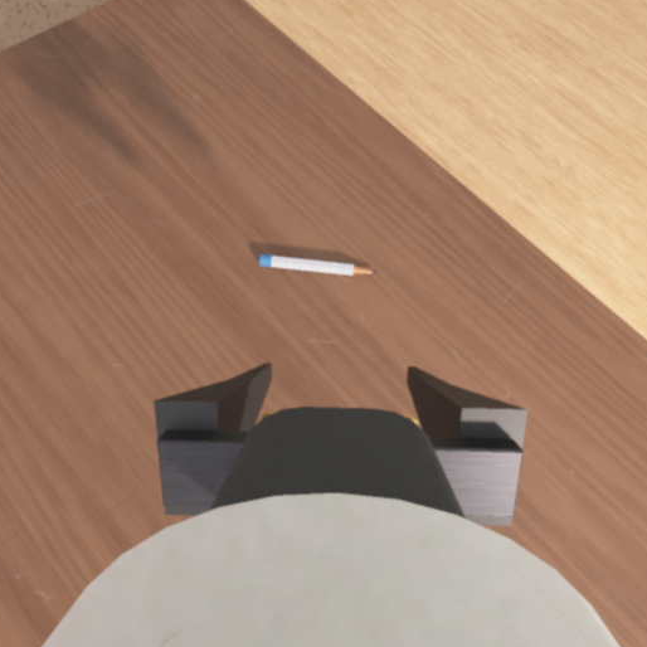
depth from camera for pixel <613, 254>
Roughly 121.0 centimeters.
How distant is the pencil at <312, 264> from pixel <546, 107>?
172.9 centimeters or so.
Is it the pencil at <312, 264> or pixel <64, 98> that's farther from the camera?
Pixel <64, 98>, by depth.
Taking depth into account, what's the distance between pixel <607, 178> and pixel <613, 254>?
They're about 35.3 centimeters apart.
